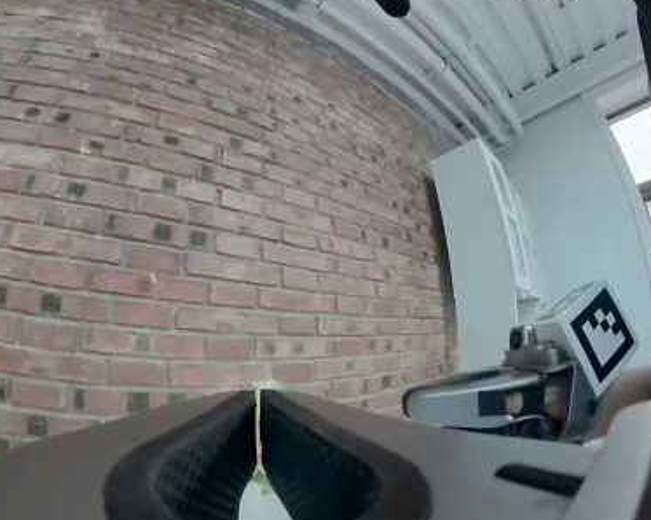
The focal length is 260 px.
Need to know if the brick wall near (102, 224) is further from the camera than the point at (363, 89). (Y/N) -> N.
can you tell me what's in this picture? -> a gripper with dark fingers is in front of a red brick wall, with a white cabinet, a second device carrying a black and white marker cube, and white pipes along the ceiling.
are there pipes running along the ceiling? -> yes, there are white pipes up there.
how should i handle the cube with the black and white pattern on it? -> hold it by its edges and keep the printed pattern clean and uncovered so it can still be seen.
